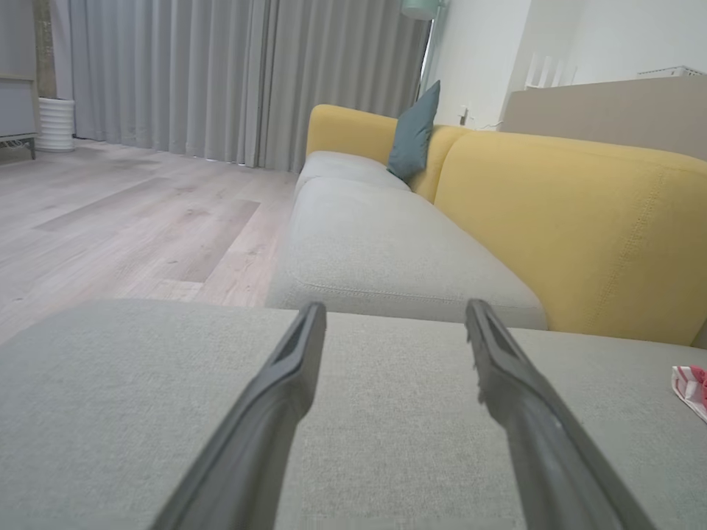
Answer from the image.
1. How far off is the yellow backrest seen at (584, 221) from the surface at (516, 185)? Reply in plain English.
I'd say 0.311 meters.
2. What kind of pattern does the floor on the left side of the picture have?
It has a pale wood-grain plank pattern.
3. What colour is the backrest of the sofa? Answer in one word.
Yellow
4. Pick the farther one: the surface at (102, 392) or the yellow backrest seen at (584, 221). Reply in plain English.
That's the yellow backrest seen at (584, 221).
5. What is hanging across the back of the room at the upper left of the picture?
Long, floor-length curtains are hanging there.
